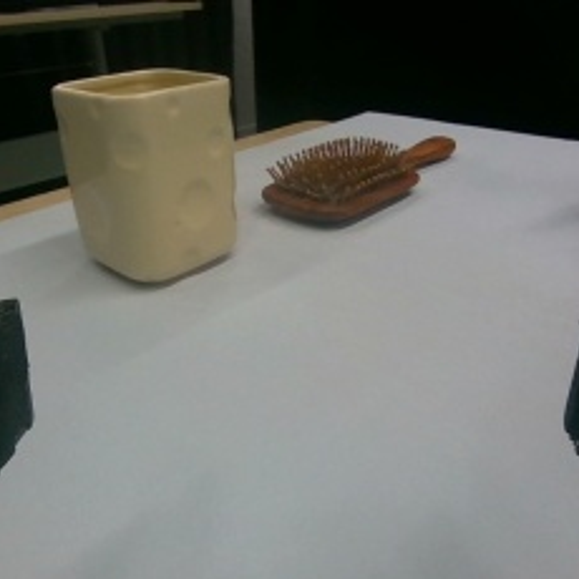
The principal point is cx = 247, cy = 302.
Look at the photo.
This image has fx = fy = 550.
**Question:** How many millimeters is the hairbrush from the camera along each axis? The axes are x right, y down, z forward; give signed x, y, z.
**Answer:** (80, -99, 422)

